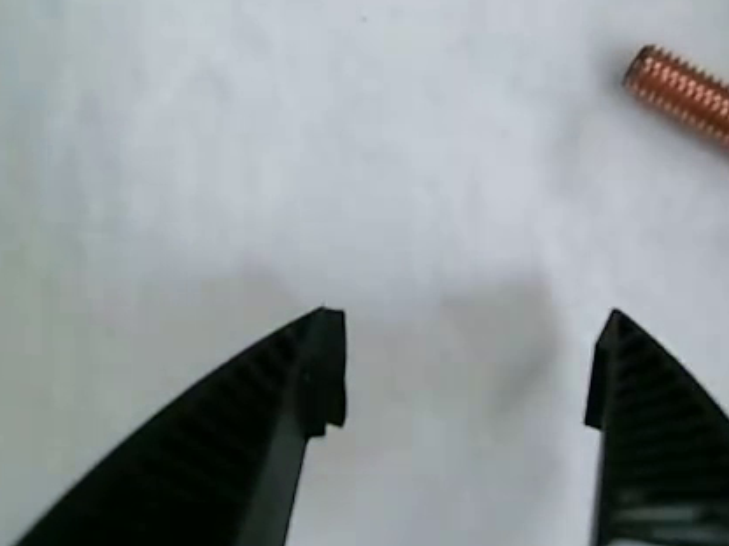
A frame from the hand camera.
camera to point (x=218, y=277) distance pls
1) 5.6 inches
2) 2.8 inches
1
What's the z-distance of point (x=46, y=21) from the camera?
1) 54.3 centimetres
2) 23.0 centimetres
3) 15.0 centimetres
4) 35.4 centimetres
3
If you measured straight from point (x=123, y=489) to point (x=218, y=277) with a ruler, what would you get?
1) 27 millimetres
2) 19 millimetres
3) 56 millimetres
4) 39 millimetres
3
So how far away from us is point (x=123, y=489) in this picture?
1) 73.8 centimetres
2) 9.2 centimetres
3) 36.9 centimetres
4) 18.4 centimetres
2
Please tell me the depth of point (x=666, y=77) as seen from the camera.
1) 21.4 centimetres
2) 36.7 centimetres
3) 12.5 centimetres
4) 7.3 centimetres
3
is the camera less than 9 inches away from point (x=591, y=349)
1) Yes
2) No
1
